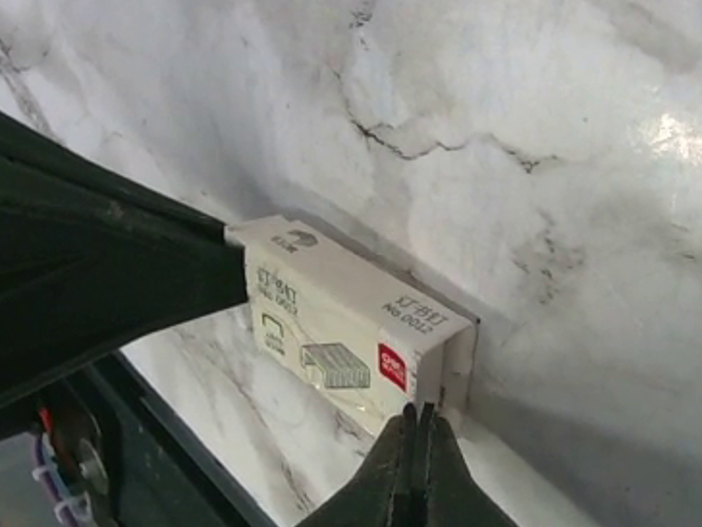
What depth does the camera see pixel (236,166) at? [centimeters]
roughly 20.9cm
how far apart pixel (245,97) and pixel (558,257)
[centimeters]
roughly 10.0cm
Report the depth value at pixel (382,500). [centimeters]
roughly 9.7cm
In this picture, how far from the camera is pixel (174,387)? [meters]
roughly 0.291m
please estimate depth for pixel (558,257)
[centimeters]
roughly 12.7cm
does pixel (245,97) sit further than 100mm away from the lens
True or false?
true
